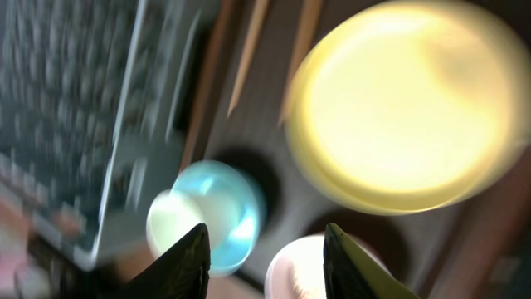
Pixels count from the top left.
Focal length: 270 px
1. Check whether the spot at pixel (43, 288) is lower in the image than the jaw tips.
Yes.
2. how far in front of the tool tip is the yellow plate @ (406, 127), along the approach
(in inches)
That'd be 6.4in.
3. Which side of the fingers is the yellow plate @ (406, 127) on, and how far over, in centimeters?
Close to 13.2cm right.
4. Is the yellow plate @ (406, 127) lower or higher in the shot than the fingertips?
The yellow plate @ (406, 127) is higher in the shot.
